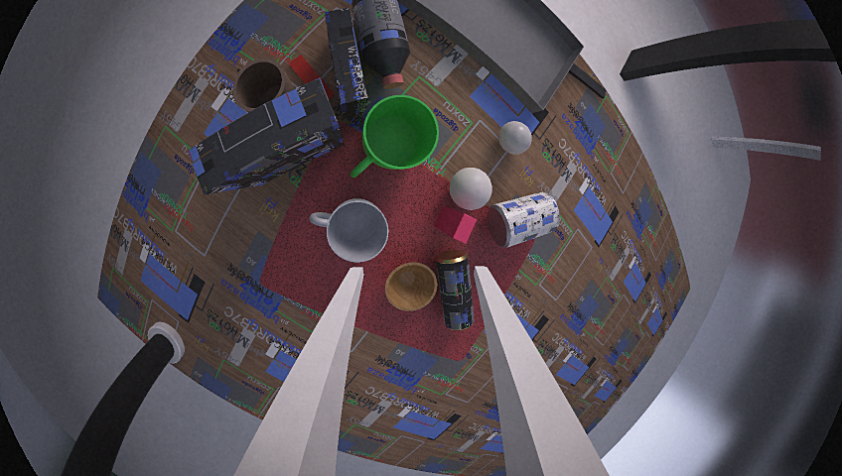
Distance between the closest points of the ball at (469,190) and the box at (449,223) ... 8 mm
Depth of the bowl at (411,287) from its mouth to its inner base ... 38 mm
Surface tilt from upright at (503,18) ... 90°
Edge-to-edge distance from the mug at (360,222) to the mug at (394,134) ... 29 mm
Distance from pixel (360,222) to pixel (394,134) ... 146 mm
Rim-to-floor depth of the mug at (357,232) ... 84 mm
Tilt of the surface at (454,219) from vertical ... 0°
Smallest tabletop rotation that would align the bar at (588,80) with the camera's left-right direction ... 19°
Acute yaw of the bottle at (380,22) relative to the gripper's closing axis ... 78°
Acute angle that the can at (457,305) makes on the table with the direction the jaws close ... 81°
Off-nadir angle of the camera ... 19°
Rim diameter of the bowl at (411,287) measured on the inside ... 74 mm
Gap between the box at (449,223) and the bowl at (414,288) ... 58 mm
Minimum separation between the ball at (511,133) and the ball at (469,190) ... 60 mm
